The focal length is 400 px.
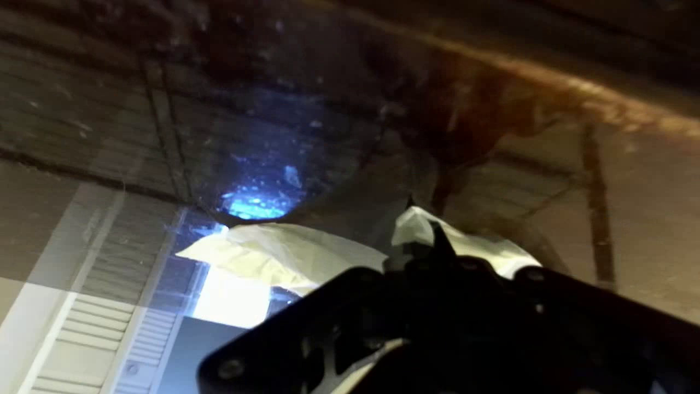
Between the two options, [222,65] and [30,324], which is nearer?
[222,65]

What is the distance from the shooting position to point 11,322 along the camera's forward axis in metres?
1.17

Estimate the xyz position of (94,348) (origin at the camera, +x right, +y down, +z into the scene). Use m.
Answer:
(-0.879, 0.507, 1.366)

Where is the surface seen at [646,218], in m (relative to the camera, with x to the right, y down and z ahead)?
(0.107, 0.007, 0.146)

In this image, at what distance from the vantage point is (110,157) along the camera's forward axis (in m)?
0.17

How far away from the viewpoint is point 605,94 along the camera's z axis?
0.332 ft

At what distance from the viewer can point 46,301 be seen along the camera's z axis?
49.61 inches

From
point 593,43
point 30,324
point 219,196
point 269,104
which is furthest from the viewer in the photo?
point 30,324

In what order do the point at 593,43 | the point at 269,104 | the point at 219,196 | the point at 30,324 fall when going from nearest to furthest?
the point at 593,43 → the point at 269,104 → the point at 219,196 → the point at 30,324

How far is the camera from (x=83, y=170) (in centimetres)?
18.9

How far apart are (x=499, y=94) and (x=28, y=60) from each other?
0.467ft

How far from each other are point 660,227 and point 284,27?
0.494 feet

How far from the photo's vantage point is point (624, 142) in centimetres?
11.4

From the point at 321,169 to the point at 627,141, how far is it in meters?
0.10

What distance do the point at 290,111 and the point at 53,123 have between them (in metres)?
0.10

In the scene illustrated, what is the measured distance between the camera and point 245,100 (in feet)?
0.41

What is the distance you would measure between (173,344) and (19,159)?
224.1cm

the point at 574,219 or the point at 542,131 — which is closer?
the point at 542,131

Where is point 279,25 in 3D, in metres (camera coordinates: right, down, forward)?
(-0.018, -0.042, 0.098)

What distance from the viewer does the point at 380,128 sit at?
4.96 inches

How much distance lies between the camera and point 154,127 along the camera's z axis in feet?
0.48

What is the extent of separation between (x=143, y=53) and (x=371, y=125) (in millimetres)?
69

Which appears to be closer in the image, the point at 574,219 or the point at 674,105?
the point at 674,105
